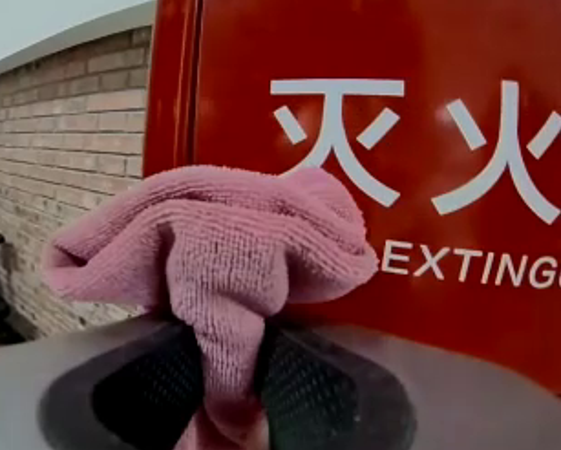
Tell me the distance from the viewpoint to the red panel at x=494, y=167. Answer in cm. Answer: 7.8
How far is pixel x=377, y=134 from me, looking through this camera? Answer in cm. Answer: 8.5
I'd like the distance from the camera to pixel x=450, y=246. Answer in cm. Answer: 8.8
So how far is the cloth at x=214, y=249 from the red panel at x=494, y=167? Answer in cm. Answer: 8.9
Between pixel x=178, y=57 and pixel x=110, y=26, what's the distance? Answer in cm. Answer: 62.1
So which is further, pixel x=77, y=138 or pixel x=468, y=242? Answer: pixel x=77, y=138
